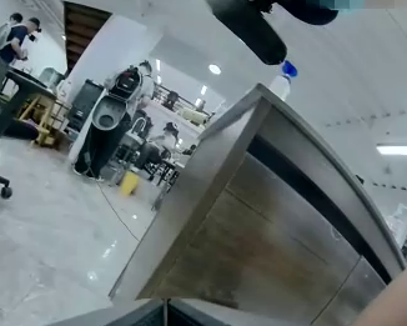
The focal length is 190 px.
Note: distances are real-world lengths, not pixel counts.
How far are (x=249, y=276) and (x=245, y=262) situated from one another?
0.029m

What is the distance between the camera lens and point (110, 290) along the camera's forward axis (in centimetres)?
62.5

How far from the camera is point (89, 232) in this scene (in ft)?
3.151

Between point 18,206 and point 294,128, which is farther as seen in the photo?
point 18,206

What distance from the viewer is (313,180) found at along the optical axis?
29.9cm

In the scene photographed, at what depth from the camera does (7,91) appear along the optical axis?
196.5 cm

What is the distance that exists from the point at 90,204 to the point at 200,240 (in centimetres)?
148.1

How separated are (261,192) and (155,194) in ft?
9.127

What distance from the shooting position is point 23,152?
1442mm

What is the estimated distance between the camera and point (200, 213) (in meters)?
0.255

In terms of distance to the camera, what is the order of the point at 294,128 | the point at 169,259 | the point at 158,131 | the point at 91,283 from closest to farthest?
the point at 169,259, the point at 294,128, the point at 91,283, the point at 158,131

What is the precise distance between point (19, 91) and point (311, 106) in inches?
151.78

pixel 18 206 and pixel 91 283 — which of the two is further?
pixel 18 206

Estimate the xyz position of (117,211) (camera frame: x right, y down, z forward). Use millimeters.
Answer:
(-805, 445, 1623)

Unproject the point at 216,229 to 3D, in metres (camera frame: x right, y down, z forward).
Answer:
(0.021, 0.093, 0.260)

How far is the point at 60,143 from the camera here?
8.233ft

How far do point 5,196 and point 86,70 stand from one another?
2.935 meters

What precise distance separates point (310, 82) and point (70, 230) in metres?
3.513

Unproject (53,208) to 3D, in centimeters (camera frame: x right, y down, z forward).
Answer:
(-95.4, 25.0, 94.4)

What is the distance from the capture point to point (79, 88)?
282.0 centimetres

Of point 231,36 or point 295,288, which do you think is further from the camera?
point 231,36

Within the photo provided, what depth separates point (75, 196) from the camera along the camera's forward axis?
1324 mm

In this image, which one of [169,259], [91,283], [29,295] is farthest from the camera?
[91,283]
